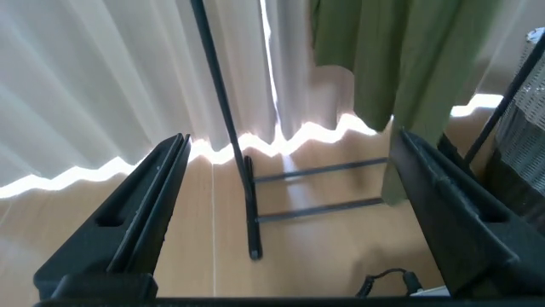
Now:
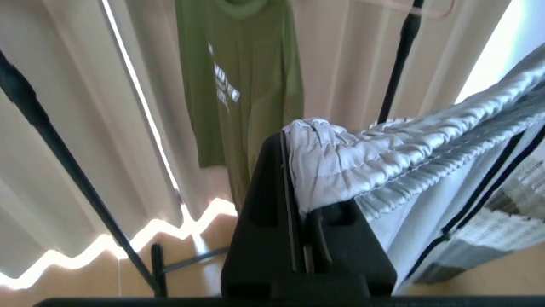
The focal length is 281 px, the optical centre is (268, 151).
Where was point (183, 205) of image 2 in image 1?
[277, 120]
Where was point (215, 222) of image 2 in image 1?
[305, 145]
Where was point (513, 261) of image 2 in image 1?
out of view
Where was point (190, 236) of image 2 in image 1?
[279, 155]
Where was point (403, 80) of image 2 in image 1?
out of view
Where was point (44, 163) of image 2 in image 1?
[162, 51]
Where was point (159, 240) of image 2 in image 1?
[249, 153]
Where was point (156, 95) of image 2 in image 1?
out of view
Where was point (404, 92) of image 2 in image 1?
out of view
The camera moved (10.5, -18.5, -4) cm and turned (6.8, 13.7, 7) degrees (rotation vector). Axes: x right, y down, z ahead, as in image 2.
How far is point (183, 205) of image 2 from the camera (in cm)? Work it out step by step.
In image 1: (277, 120)
Lens distortion: small
Corrected for the turn = (277, 120) rotated by (-6.8, -13.7, -7) degrees = (207, 157)
Disparity in y = 157 - 205 = -48 px
Pixels from centre = 157 - 151 = 6 px
Depth = (focal length × move down - pixels from centre × move ahead) / disparity = (281 × (-18.5) - 6 × (-4)) / (-48) = (-5198.5 - (-24)) / (-48) = -5174.5 / (-48) = 107.8 cm
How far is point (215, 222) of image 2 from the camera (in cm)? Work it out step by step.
In image 1: (305, 145)
Lens distortion: small
Corrected for the turn = (305, 145) rotated by (-6.8, -13.7, -7) degrees = (239, 178)
Disparity in y = 178 - 222 = -44 px
Pixels from centre = 178 - 151 = 27 px
Depth = (focal length × move down - pixels from centre × move ahead) / disparity = (281 × (-18.5) - 27 × (-4)) / (-44) = (-5198.5 - (-108)) / (-44) = -5090.5 / (-44) = 115.7 cm
